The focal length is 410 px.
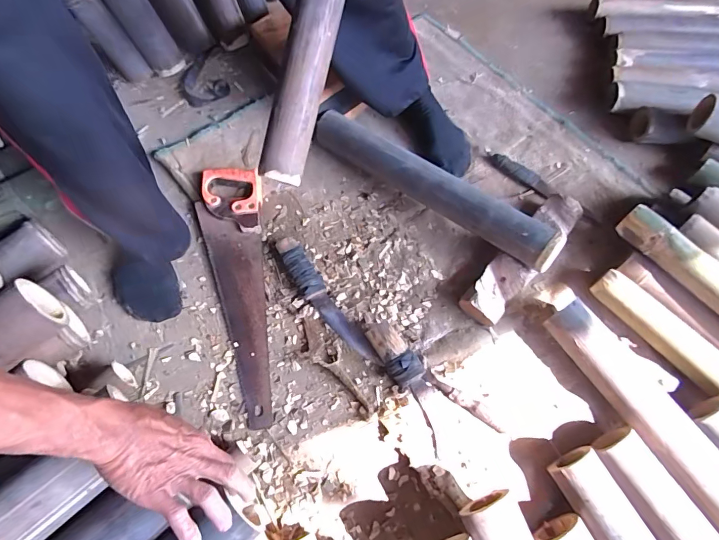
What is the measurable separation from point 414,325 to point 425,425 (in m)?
0.17

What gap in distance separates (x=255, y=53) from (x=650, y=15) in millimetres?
1013

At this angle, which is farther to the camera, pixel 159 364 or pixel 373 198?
pixel 373 198

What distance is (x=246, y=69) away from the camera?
994 mm

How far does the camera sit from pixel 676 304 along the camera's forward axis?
25.18 inches

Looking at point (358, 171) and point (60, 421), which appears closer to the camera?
point (60, 421)

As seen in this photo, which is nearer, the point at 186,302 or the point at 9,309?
the point at 9,309

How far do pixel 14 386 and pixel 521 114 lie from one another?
0.99m

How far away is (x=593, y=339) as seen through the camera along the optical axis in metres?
0.62

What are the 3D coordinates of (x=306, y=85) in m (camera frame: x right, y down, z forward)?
(-0.065, -0.229, 0.526)

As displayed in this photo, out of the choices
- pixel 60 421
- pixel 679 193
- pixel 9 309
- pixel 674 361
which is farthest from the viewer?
pixel 679 193

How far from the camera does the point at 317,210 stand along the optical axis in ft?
2.74

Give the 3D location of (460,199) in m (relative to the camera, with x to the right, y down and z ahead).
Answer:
(0.182, -0.124, 0.724)

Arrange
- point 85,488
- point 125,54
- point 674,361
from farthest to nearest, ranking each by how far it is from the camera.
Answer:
point 125,54
point 674,361
point 85,488

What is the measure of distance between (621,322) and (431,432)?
377 mm

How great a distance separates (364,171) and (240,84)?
0.36m

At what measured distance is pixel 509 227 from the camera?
67.4 centimetres

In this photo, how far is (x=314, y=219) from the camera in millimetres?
826

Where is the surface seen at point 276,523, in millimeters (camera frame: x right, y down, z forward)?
(-122, 377, 597)

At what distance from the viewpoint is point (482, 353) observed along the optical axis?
686 millimetres

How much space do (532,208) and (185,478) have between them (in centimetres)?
73.6

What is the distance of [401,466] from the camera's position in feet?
2.04

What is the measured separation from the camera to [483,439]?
2.038 ft
